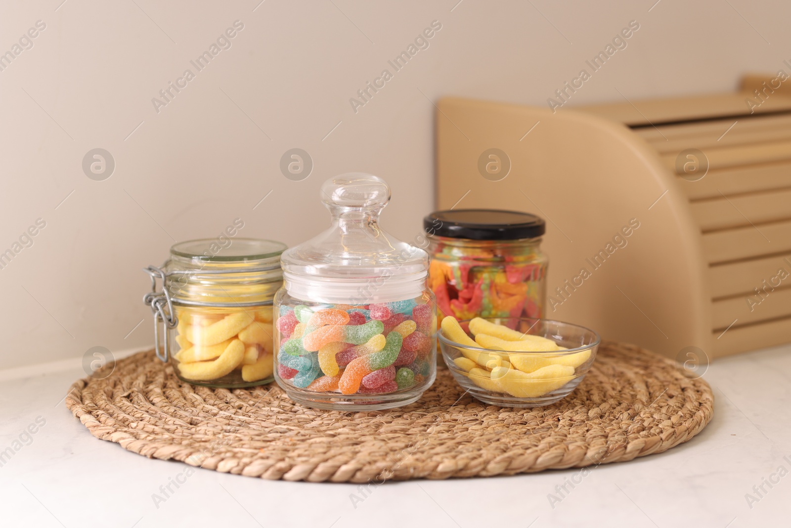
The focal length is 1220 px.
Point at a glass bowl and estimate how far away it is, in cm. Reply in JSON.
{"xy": [522, 366], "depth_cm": 72.9}
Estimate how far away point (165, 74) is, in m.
0.841
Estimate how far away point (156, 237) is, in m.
0.863
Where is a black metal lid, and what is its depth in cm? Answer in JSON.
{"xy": [483, 225], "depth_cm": 79.6}
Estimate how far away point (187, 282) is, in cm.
77.6
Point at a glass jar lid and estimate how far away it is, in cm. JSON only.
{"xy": [354, 249], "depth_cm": 74.1}
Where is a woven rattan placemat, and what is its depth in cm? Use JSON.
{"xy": [393, 437], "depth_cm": 69.1}
